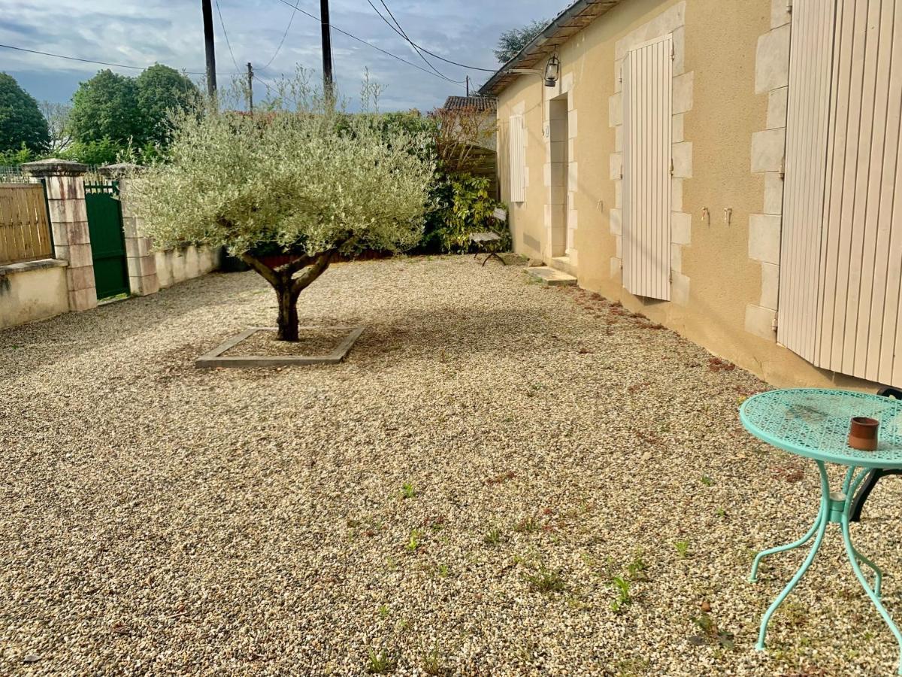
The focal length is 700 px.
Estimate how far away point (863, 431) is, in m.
1.873
